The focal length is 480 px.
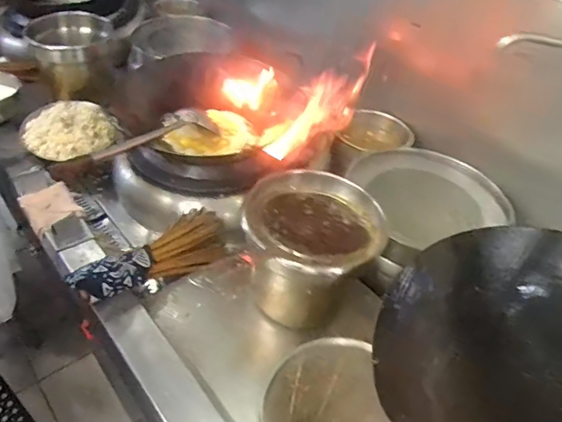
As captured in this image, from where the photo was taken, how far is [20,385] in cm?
150.6

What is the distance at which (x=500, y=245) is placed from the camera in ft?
2.31

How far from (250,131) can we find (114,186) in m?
0.37

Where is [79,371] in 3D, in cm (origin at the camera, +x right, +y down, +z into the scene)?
(-69.0, 54.9, 158.2)

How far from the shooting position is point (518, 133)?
3.578ft

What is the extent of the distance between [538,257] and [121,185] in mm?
853

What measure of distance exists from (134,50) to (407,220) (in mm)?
1028

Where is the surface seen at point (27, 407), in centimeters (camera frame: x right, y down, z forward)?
(-84.3, 65.6, 152.0)

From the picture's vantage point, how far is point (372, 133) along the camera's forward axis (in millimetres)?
1309

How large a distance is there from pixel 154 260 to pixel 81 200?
1.103 feet

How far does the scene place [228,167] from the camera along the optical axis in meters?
1.11

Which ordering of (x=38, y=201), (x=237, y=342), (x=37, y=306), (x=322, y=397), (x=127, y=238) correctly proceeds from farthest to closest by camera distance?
(x=37, y=306) > (x=127, y=238) > (x=38, y=201) > (x=237, y=342) > (x=322, y=397)

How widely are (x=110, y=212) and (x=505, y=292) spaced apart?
2.764ft

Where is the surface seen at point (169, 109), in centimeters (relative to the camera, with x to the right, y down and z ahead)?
(-29.4, -26.7, 125.0)

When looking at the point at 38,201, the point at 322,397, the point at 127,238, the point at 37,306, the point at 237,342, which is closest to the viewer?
the point at 322,397

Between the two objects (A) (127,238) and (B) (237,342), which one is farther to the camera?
(A) (127,238)

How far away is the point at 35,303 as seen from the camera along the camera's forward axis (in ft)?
4.68

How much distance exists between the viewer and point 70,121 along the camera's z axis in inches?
45.80

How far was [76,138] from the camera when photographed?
1.13 metres

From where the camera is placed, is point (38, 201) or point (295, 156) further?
point (295, 156)

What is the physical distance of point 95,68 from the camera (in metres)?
1.35

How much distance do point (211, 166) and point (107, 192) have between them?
264 mm
